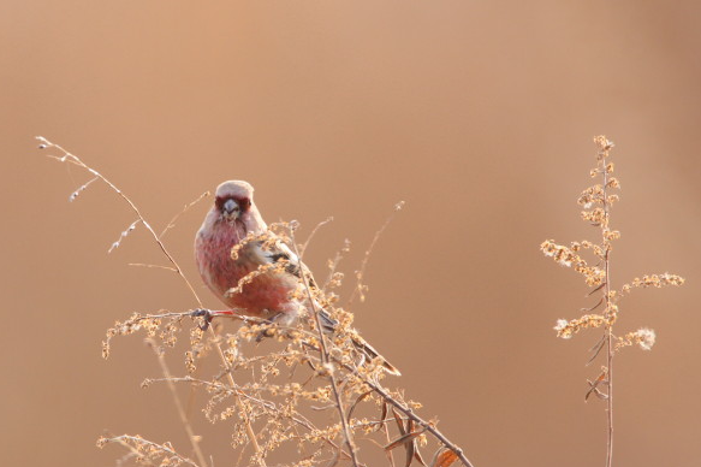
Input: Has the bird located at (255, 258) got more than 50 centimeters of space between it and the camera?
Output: Yes
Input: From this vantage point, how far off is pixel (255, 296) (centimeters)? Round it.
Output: 77 centimeters, roughly.
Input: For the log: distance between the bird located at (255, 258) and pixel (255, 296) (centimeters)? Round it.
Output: I get 2 centimeters.
